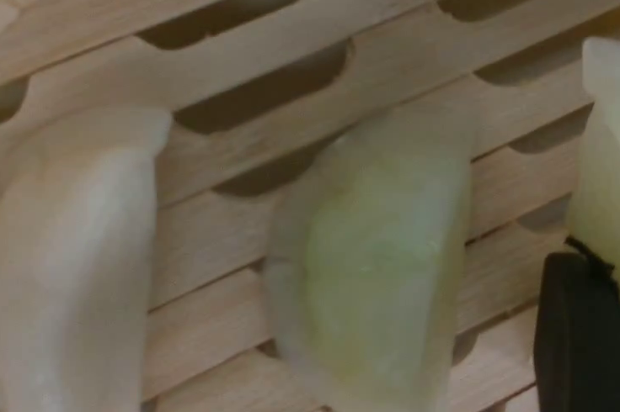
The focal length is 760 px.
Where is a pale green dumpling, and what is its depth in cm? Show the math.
Pixel: (364, 263)
Opposite edges: (269, 245), (461, 269)
Span in the image = sqrt((461 - 269)^2 + (269 - 245)^2) = 193 px
Physical span ≈ 3.2 cm
Depth = focal length * physical span / span in the image = 760 * 3.2 / 193 = 12.6 cm
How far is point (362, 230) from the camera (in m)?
0.12
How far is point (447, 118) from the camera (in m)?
0.13
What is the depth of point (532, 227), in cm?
13.9
